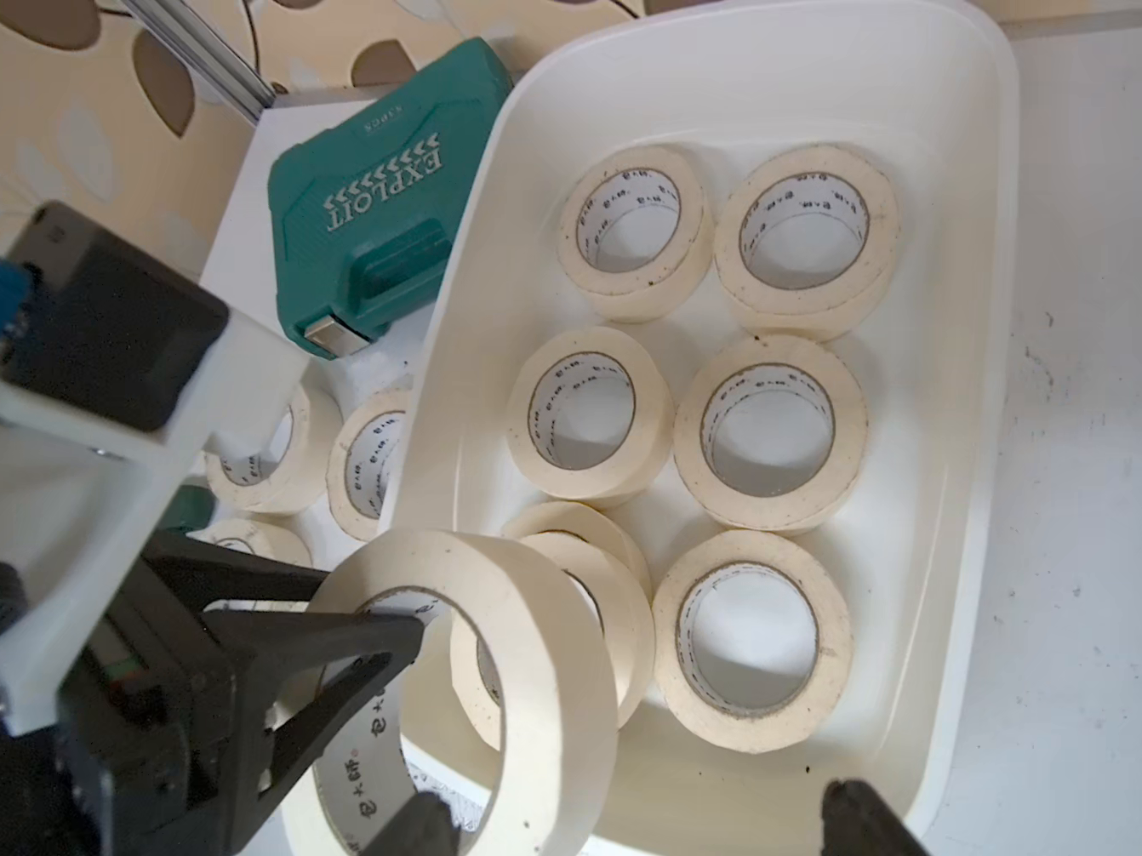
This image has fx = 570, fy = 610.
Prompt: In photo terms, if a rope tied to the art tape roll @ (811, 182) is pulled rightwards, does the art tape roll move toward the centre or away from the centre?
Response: away from the centre

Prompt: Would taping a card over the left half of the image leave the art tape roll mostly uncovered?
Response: yes

